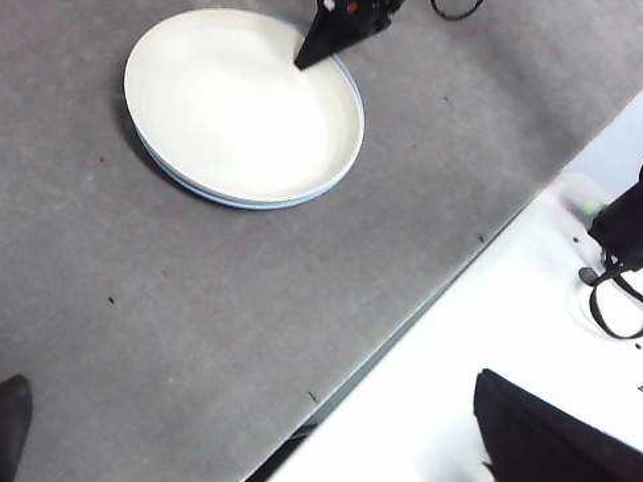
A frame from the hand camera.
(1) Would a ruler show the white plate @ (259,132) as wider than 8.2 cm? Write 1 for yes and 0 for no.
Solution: 1
